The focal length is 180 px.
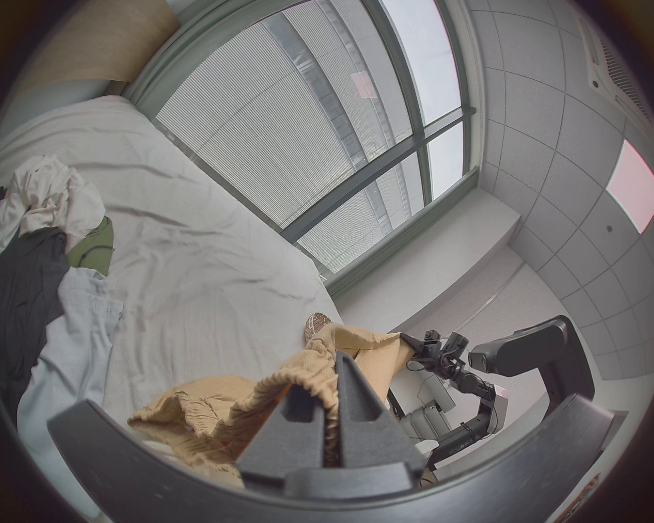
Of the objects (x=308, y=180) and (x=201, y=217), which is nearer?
(x=201, y=217)

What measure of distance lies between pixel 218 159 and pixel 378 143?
4.323ft

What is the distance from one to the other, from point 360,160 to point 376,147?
20.0cm

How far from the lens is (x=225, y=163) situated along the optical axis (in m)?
1.012

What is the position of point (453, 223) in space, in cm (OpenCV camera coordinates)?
(165.7, -50.3, 197.3)

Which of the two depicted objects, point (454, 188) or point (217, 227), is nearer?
point (217, 227)

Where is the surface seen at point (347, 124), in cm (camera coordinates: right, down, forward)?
(16.4, -106.8, 116.0)

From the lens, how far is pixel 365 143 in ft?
4.360

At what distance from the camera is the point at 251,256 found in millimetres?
786

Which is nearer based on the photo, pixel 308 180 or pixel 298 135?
pixel 298 135

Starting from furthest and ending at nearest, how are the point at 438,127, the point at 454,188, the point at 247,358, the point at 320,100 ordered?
the point at 454,188, the point at 438,127, the point at 320,100, the point at 247,358

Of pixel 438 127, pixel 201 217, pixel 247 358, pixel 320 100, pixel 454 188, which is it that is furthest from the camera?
pixel 454 188

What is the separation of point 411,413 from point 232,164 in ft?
10.926

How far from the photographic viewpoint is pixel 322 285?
61.36 inches

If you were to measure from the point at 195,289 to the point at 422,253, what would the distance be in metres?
2.266

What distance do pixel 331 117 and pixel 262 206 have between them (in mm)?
877

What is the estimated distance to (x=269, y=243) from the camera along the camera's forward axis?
109.8cm

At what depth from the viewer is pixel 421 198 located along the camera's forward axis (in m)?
1.963

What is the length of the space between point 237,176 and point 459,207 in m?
2.610

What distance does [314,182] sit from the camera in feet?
4.658

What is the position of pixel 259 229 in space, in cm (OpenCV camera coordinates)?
(-44.1, -20.9, 109.7)

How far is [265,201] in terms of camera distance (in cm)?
134.3

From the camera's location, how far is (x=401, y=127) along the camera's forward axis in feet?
4.319
